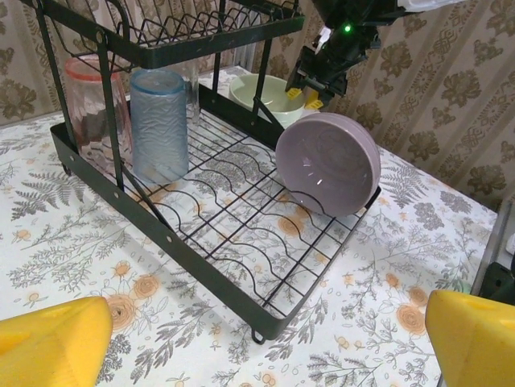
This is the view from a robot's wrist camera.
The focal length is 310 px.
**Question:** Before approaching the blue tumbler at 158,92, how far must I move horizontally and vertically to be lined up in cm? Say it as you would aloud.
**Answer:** left by thirteen centimetres; up by two centimetres

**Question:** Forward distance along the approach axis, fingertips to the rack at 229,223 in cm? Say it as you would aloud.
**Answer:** thirty-two centimetres

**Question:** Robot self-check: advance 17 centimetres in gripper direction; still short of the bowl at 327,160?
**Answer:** yes

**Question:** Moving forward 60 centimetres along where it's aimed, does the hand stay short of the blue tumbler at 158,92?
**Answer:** no

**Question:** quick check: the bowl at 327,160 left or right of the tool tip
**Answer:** right

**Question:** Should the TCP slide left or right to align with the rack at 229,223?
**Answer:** left

